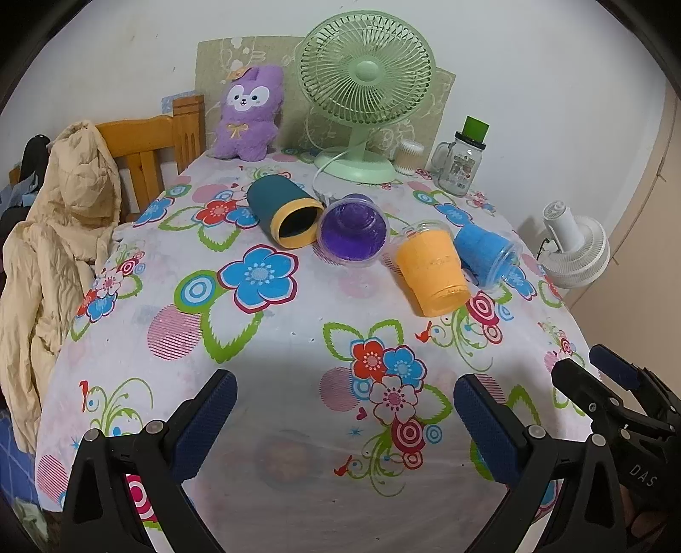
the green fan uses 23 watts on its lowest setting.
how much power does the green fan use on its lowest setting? 23 watts
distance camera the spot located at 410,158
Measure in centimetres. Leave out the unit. 51.9
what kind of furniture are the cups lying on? they're lying on a table covered with a cloth.
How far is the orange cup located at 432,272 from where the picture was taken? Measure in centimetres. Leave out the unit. 24.0
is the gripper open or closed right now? it's open
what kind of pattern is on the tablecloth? it has colorful flowers, circles and green leaves on a white background.
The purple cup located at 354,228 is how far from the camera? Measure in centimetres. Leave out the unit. 34.0
